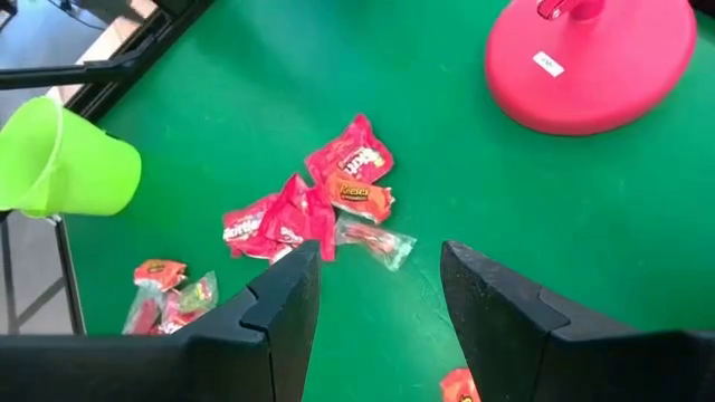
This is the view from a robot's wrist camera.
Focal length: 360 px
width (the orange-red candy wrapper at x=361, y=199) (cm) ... 2.9
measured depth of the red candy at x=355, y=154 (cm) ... 36.3
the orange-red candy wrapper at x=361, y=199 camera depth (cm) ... 33.7
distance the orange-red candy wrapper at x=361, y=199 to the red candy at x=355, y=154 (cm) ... 5.2
